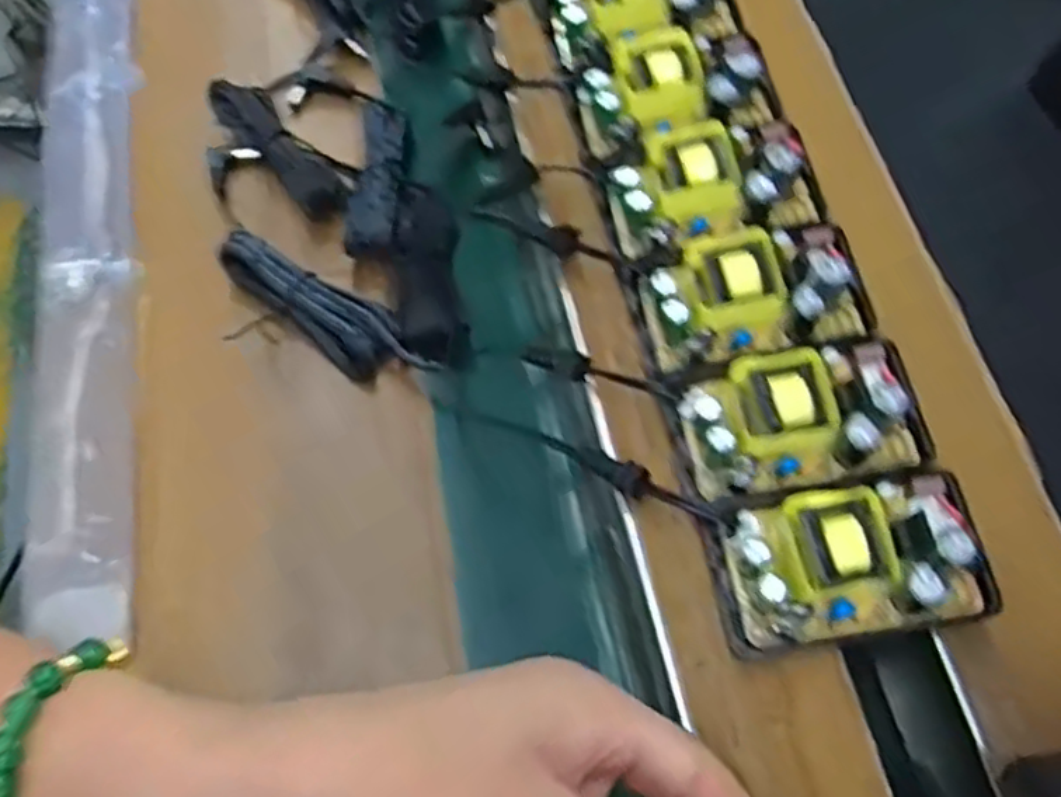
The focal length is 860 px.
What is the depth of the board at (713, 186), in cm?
28.4
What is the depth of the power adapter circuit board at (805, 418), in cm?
25.2
